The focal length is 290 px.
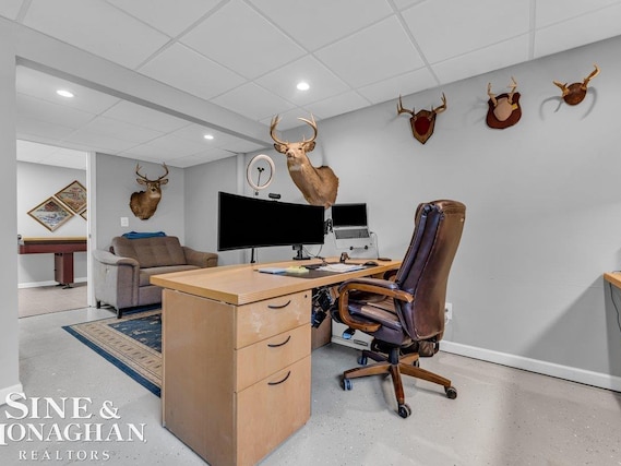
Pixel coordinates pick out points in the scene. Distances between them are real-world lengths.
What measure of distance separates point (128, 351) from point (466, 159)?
337 cm

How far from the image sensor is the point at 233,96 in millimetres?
2836

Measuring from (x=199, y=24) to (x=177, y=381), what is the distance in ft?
6.78

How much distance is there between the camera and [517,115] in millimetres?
2165

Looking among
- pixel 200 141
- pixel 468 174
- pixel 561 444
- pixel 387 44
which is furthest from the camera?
pixel 200 141

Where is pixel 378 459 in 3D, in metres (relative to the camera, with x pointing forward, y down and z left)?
(1.33, 1.05, -0.32)

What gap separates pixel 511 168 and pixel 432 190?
1.98 feet

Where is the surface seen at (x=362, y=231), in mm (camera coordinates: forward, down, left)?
(2763, -10, -508)

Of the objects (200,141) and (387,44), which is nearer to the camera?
(387,44)

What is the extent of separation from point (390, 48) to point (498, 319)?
2.21 meters

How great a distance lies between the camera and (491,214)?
2.29 m

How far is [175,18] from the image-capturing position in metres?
1.80

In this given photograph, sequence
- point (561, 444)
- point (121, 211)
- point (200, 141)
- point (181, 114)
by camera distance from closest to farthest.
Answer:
point (561, 444) → point (181, 114) → point (200, 141) → point (121, 211)

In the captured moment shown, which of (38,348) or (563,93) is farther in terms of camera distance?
(38,348)

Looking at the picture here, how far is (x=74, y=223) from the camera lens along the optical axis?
6.09m

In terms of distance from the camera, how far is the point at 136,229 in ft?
15.9

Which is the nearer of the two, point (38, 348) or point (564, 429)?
point (564, 429)

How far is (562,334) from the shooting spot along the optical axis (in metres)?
2.01

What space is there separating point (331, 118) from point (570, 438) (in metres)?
3.14

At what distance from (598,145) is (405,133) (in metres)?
1.39

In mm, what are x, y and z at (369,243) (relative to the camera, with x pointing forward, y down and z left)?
(2764, 105, -572)

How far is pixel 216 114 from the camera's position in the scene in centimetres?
308

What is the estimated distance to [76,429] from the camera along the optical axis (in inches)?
63.6
